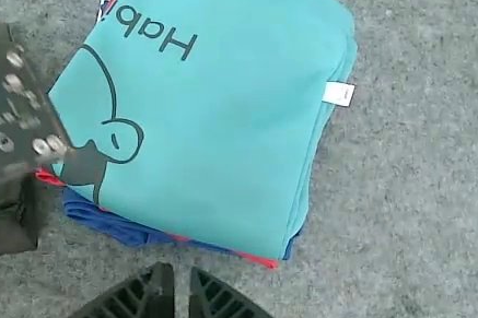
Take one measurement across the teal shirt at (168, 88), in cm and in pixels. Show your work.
Actual size: about 13.5 cm
Endpoints: (76, 54), (317, 145)
Size in pixels = sqrt((317 - 76)^2 + (145 - 54)^2) = 258 px
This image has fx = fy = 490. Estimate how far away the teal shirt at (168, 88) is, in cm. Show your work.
Distance = focal length * actual size / size in pixels = 490 * 13.5 / 258 = 25.6 cm
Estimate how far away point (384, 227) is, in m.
0.347
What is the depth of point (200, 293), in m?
0.123
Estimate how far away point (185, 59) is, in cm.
26.5
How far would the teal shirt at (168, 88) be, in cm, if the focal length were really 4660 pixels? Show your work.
Distance = focal length * actual size / size in pixels = 4660 * 13.5 / 258 = 243.8 cm
